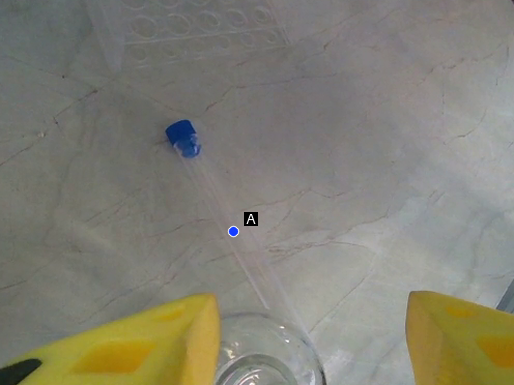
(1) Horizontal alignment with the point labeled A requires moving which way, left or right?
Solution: left
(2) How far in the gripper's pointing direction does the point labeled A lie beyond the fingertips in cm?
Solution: 12.9 cm
